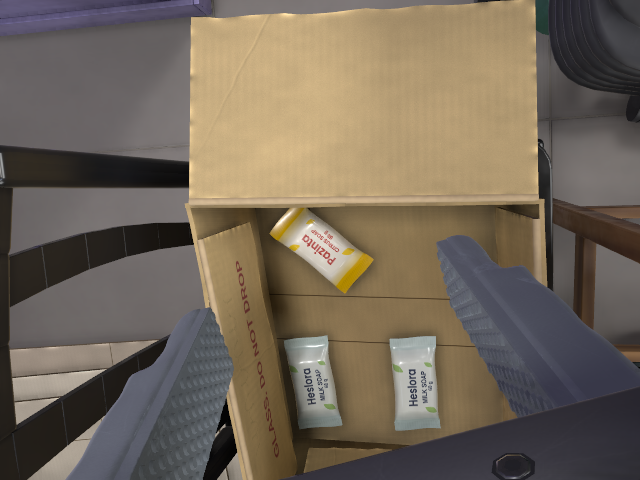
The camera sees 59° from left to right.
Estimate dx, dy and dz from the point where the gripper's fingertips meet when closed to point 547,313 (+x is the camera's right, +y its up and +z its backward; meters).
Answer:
(0.042, 0.007, 0.070)

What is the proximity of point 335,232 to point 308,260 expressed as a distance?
4.7 centimetres

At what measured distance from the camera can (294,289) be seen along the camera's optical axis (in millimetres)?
704

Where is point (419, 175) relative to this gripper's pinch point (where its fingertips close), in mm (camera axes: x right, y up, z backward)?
(80, 76, -289)

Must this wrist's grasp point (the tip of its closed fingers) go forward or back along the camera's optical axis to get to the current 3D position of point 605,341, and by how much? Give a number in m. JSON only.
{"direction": "back", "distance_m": 0.085}

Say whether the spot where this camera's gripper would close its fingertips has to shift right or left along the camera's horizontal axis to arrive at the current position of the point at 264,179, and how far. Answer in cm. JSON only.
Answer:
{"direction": "left", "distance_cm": 5.2}

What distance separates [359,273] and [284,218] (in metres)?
0.11

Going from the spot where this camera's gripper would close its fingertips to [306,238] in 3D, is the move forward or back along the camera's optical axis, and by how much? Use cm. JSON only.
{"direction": "forward", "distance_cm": 48.7}

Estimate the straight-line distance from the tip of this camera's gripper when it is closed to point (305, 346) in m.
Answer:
0.53

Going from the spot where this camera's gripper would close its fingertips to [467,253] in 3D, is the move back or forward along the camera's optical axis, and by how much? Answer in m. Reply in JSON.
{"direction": "back", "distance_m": 0.026}

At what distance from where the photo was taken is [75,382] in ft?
3.69

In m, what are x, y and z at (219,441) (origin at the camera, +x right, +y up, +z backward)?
(-0.126, -0.254, -0.708)

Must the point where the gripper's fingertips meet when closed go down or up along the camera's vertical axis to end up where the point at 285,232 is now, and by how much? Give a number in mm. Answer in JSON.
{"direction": "up", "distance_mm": 31}

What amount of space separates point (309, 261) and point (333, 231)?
4.6cm

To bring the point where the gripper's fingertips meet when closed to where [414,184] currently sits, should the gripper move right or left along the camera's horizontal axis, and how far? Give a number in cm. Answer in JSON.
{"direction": "right", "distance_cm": 7.6}

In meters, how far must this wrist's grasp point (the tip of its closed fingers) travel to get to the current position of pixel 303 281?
0.52

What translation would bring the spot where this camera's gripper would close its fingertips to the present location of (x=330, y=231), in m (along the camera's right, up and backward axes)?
(0.009, 0.032, -0.485)

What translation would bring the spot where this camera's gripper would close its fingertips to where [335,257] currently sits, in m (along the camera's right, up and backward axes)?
(0.015, 0.001, -0.486)

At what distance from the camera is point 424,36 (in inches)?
18.81

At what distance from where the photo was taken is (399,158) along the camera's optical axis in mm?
476
